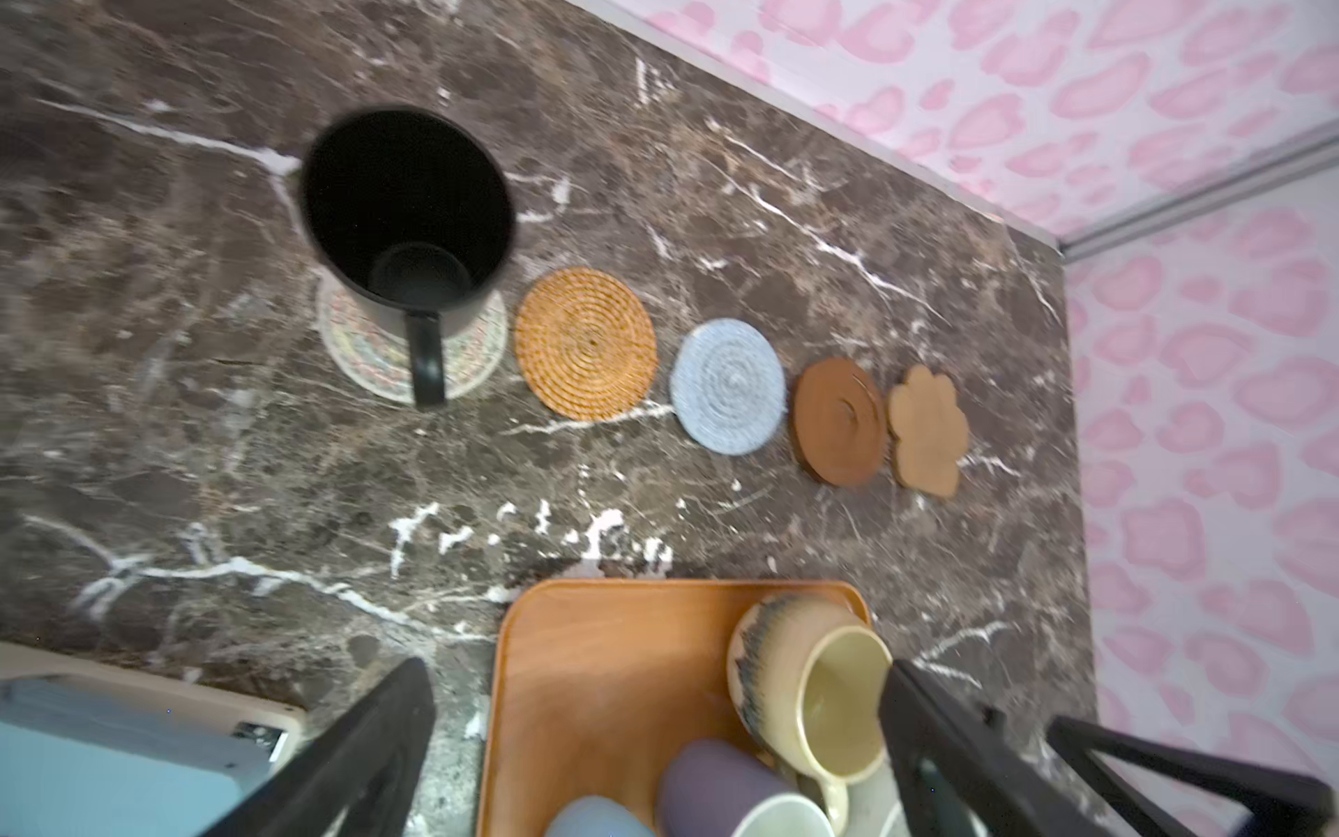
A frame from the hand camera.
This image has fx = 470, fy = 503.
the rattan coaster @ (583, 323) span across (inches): 4.1
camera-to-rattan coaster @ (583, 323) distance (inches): 13.5
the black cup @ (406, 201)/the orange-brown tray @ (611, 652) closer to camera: black cup
